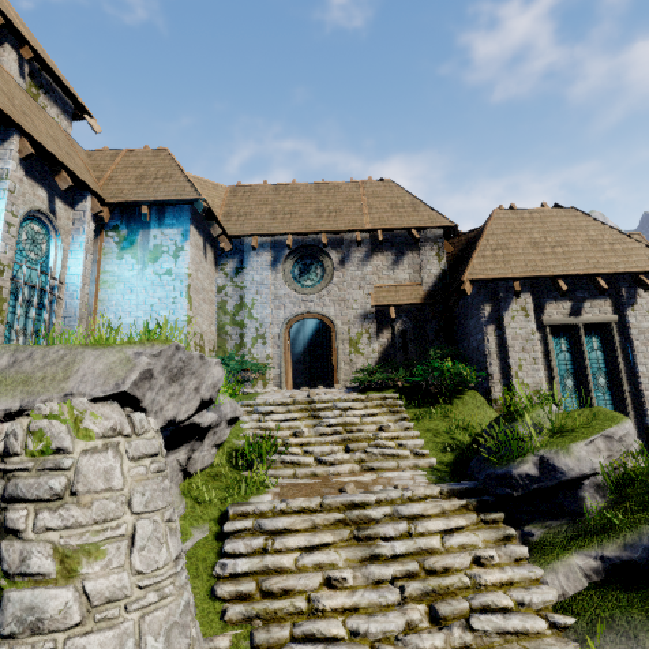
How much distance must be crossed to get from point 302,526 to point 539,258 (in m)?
10.9

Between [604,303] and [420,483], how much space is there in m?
8.91

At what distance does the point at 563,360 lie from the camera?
1303 centimetres

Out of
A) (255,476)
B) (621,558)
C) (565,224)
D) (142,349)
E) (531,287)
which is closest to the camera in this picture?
(142,349)

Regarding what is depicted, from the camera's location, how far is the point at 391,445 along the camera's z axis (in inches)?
413

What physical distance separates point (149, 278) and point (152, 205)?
7.92 ft

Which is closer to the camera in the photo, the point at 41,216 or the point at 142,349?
the point at 142,349

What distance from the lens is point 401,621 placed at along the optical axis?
5.92 meters

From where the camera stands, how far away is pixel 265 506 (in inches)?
308

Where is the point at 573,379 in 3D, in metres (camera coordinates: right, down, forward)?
(7.60, 1.66, 12.91)

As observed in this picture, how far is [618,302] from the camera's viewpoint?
13.1 metres

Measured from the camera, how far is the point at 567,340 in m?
13.1

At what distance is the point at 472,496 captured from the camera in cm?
826

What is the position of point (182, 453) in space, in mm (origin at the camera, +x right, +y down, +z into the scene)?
(-2610, 2362, 8409)

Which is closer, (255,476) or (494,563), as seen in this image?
(494,563)

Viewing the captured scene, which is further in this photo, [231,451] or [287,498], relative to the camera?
[231,451]

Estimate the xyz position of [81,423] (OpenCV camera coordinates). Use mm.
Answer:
(-2429, 978, 4613)

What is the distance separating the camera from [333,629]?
584 centimetres

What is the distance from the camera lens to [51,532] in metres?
4.18

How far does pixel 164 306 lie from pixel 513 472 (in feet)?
35.1

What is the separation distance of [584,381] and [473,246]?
605 cm

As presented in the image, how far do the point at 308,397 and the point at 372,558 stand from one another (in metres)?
6.36

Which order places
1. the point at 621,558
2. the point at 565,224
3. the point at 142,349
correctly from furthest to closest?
the point at 565,224, the point at 621,558, the point at 142,349
